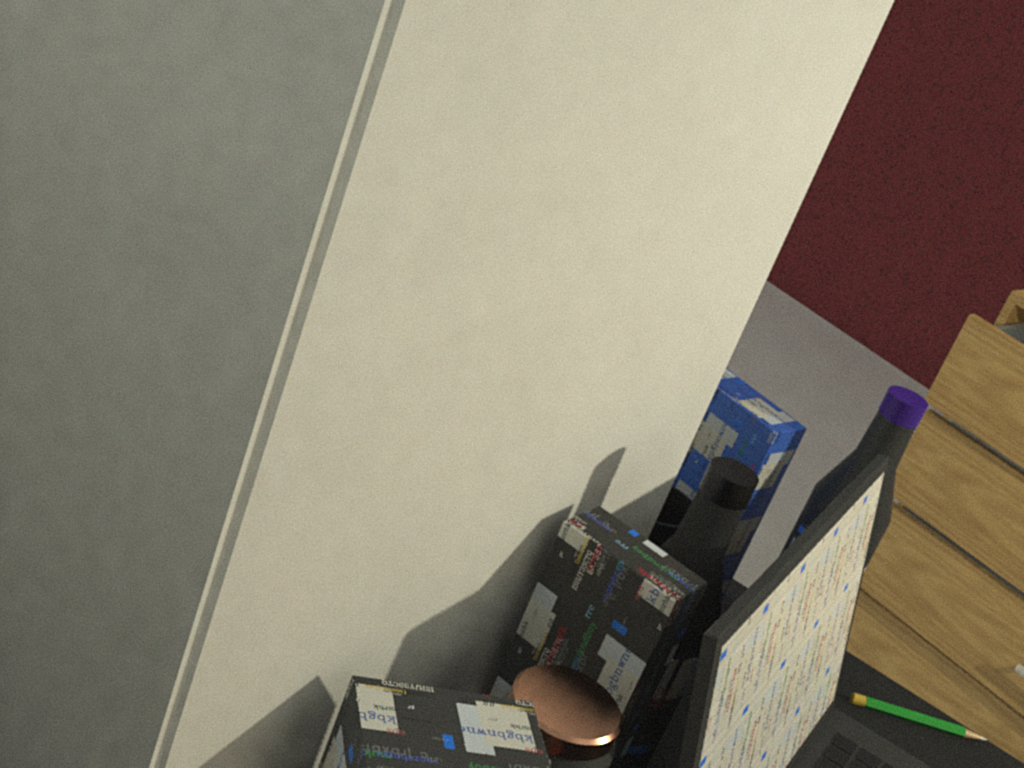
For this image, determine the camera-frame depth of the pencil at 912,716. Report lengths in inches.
~44.9 inches.

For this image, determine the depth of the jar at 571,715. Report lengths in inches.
~30.9 inches.

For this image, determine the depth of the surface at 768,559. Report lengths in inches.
~108.3 inches.

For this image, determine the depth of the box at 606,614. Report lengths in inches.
~33.2 inches.

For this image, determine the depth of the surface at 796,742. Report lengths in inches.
~40.1 inches.

